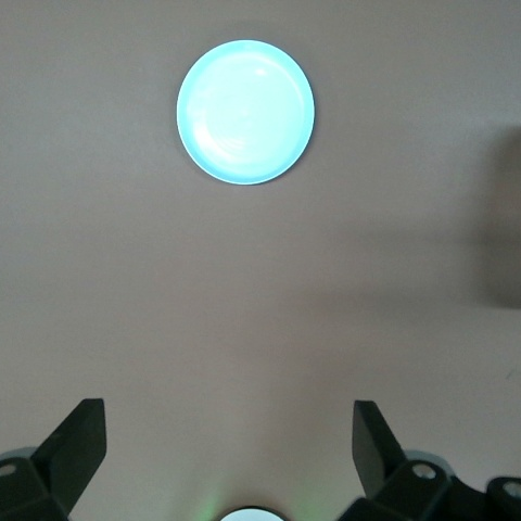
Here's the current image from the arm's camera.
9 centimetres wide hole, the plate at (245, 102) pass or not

Nope

